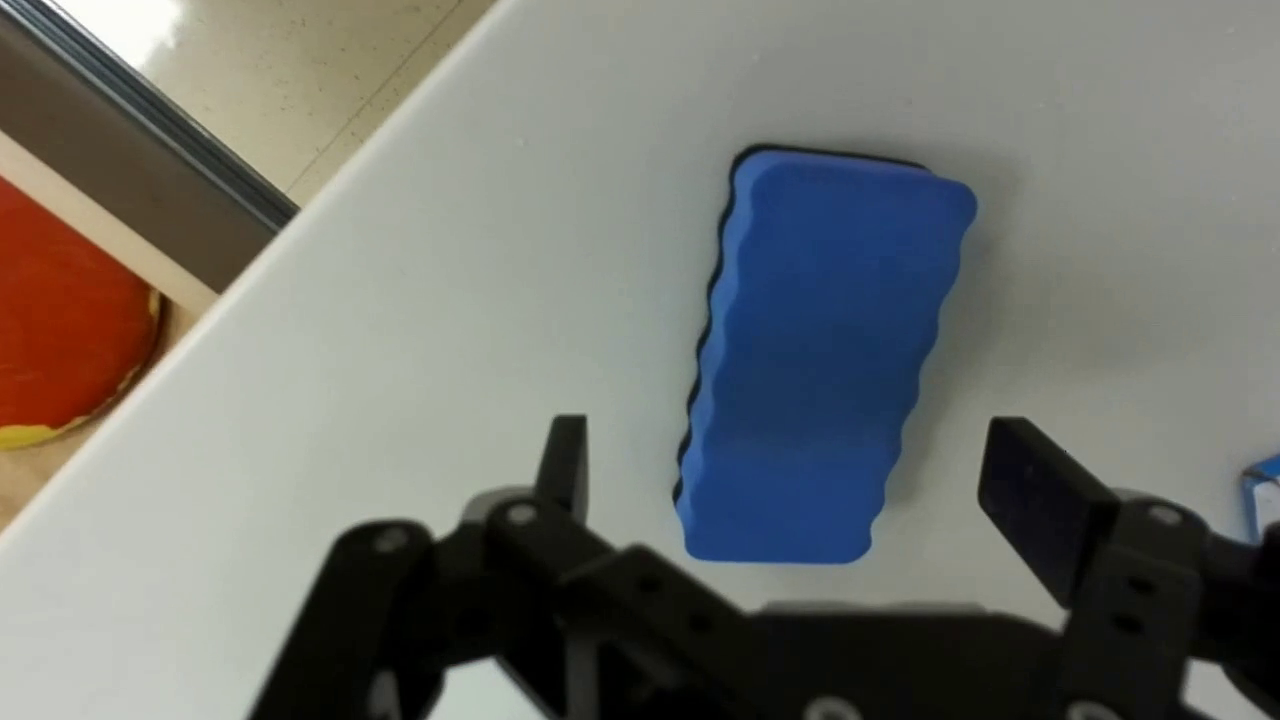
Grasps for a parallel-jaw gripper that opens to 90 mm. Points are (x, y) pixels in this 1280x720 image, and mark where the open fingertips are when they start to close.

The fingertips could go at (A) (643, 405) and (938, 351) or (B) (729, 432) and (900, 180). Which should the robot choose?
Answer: A

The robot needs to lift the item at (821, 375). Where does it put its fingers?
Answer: [[654, 351], [930, 371]]

